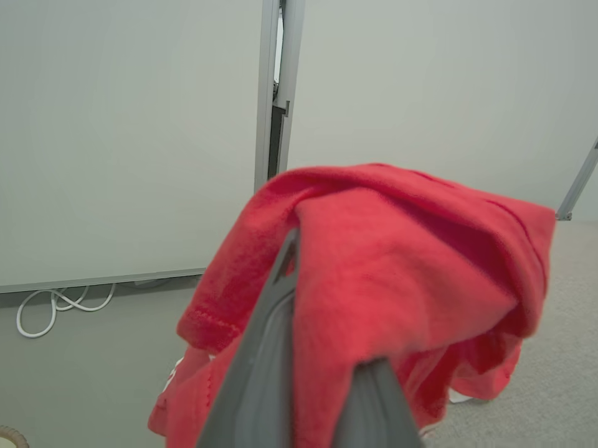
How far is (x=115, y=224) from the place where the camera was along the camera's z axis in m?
0.675

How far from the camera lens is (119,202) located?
2.144 feet

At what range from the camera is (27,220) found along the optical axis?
0.620 m

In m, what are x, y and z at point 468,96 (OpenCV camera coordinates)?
(0.430, -0.327, 0.745)

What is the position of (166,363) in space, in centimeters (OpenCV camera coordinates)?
(-27.6, 29.2, 64.3)

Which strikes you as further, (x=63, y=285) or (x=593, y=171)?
(x=593, y=171)

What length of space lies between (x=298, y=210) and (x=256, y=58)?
59.4cm

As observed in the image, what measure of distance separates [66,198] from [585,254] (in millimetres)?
931

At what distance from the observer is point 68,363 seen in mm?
618

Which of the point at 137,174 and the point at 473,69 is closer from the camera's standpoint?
the point at 137,174

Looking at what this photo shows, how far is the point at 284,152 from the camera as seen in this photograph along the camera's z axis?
69.9 centimetres

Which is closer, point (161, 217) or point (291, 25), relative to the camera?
point (291, 25)

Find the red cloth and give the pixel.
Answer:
[403,279]

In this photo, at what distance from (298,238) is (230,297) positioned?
0.115 feet

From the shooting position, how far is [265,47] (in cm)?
58.1

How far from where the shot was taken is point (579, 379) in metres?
0.241

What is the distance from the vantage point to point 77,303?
0.749 m

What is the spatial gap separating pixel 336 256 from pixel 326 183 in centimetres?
3.2
